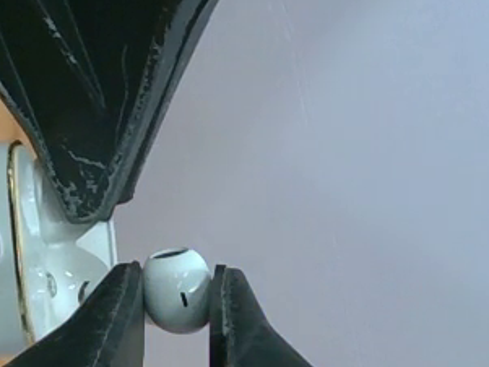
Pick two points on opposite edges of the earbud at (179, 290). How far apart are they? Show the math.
Actual size ≈ 1.2 cm
Edges: (143, 290), (208, 290)
Apparent size = 208 − 143 = 65 px
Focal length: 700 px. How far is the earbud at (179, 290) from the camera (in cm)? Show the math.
Depth = focal length × actual size ÷ apparent size = 700 × 1.2 ÷ 65 = 12.9 cm
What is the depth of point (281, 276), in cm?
67.2
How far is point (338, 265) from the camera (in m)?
0.65
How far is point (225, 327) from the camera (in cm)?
10.5
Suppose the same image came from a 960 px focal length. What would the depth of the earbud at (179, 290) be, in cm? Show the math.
Depth = focal length × actual size ÷ apparent size = 960 × 1.2 ÷ 65 = 17.7 cm
